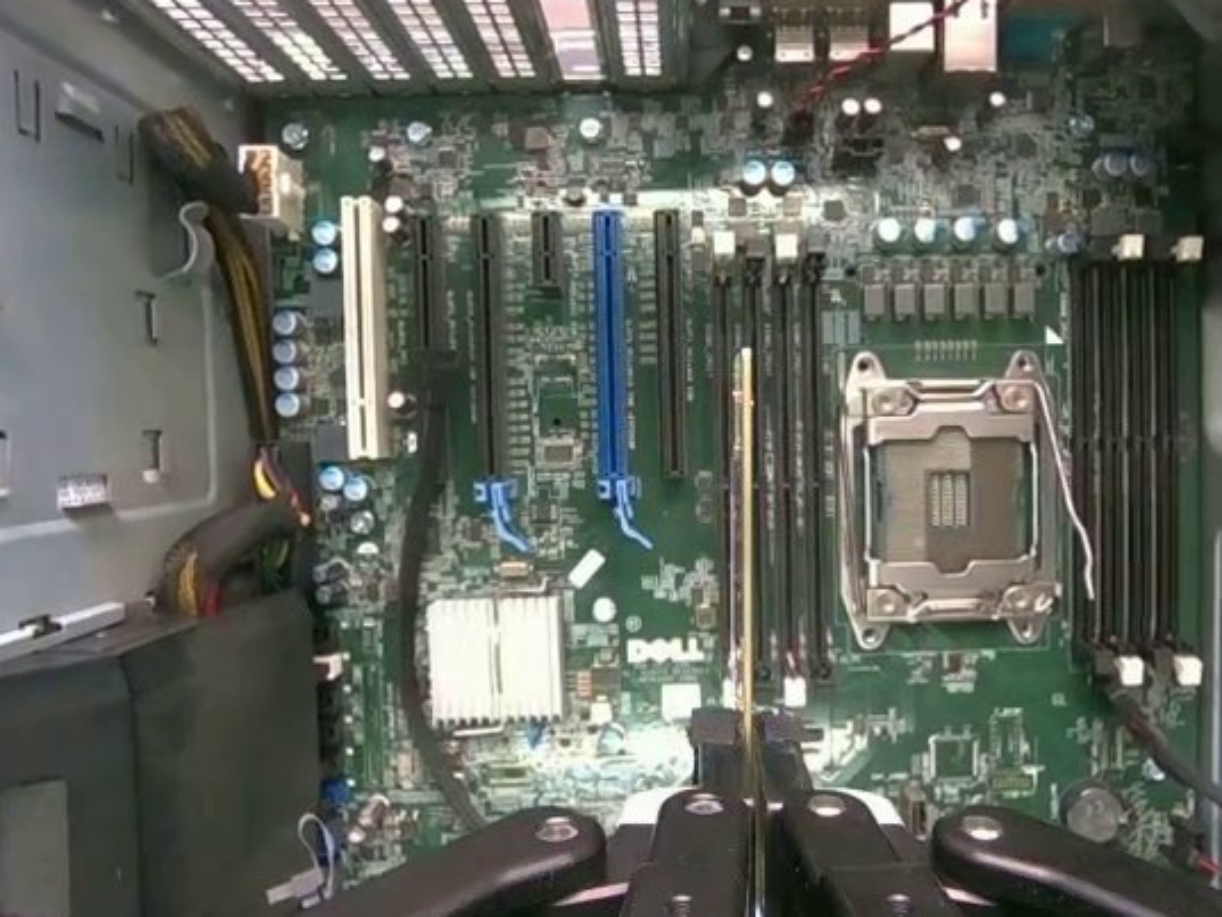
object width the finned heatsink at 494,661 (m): 0.04
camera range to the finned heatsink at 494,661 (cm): 30
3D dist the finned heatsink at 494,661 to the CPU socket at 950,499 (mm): 166
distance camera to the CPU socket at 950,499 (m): 0.31
